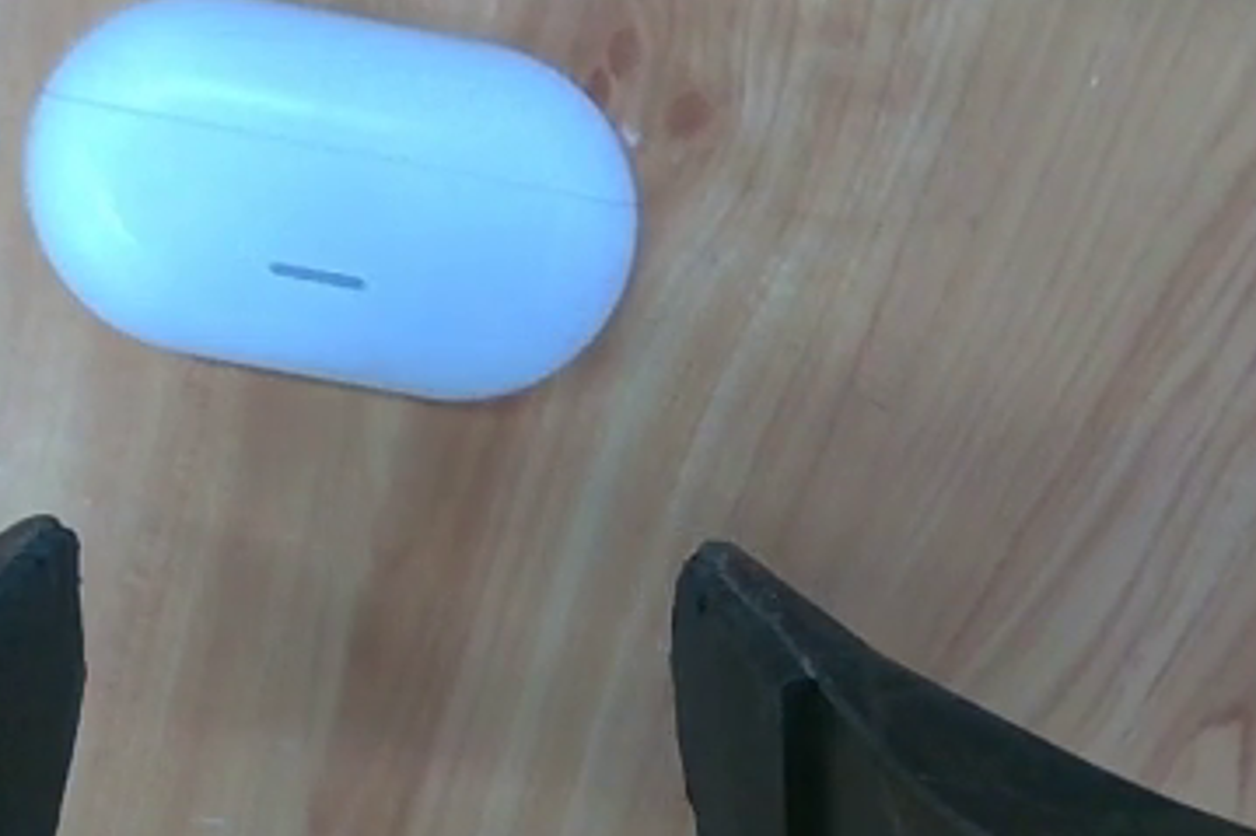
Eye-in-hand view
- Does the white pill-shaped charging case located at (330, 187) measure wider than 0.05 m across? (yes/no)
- no
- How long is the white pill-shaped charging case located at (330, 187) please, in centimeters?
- Probably 6.6 cm.
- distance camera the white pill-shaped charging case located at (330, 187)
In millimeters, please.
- About 158 mm.
